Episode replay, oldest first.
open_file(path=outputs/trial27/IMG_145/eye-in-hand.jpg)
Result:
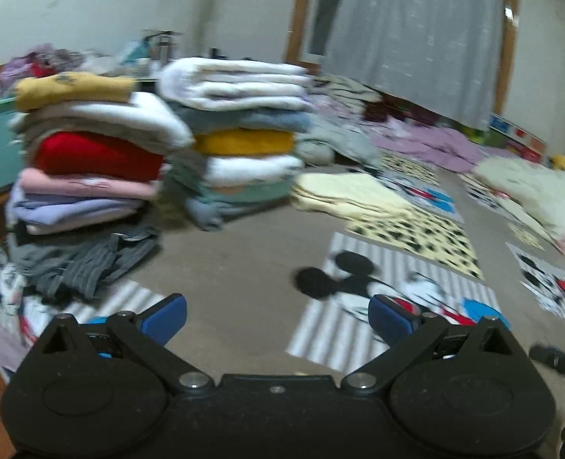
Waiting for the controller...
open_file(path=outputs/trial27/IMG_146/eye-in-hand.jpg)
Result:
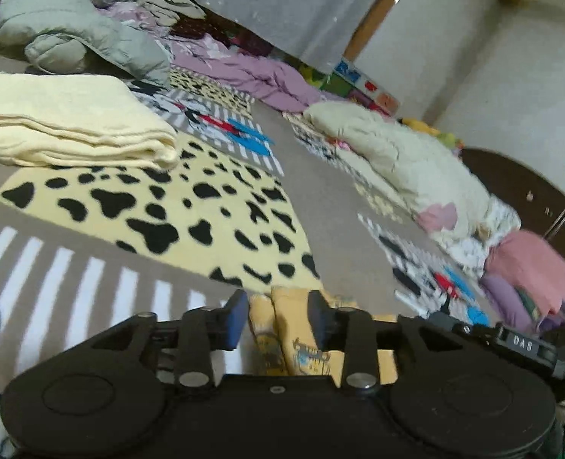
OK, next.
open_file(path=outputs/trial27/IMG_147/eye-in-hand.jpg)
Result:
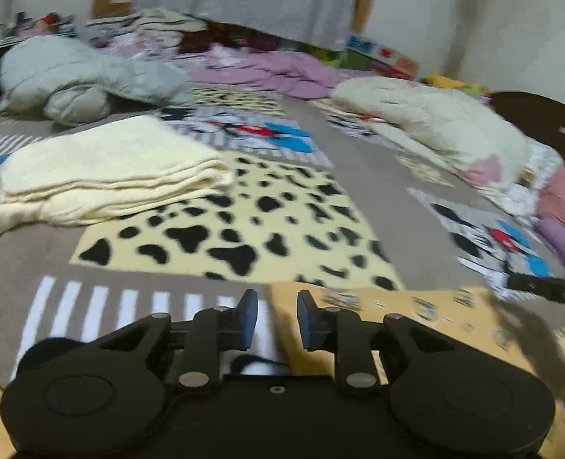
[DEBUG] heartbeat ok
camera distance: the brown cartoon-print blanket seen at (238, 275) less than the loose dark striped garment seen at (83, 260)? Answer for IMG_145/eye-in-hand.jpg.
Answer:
Nope
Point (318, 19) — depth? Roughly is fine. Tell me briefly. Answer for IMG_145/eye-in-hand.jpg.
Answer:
Maybe 61 inches.
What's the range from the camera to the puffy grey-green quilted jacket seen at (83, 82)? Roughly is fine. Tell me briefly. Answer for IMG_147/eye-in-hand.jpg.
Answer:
Approximately 15 inches.
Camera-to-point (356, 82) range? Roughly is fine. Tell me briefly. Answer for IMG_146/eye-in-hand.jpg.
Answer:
Point (356, 82) sits about 58 inches away.
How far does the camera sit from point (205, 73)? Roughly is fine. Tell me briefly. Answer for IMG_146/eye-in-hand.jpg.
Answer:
The camera is 35 inches from point (205, 73).
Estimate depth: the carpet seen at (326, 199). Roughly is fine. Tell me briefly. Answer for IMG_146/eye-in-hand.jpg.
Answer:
I'd estimate 20 inches.
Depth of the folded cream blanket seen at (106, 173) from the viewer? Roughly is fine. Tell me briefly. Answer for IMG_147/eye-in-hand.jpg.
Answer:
The camera is 9 inches from the folded cream blanket seen at (106, 173).
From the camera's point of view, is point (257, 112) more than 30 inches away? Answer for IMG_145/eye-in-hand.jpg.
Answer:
Nope
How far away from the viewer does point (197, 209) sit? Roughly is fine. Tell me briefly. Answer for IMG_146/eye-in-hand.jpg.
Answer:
Depth: 10 inches.
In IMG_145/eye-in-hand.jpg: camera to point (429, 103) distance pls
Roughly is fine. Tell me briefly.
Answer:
Maybe 58 inches.
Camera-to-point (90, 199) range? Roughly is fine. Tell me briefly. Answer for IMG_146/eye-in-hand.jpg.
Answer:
I'd estimate 7 inches.
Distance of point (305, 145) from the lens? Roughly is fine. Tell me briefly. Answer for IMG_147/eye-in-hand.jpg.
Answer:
Around 21 inches.
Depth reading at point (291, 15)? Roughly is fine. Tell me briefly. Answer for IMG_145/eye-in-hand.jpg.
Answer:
About 61 inches.
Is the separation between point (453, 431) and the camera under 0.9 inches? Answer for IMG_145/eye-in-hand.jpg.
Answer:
Nope
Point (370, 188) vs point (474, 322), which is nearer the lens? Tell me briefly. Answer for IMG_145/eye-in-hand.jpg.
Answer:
It's point (474, 322).
